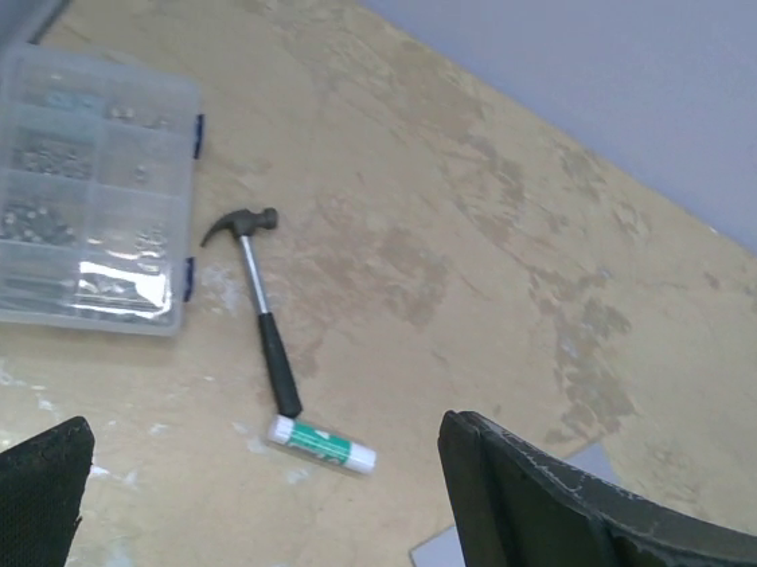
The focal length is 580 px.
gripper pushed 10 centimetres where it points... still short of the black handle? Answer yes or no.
Yes
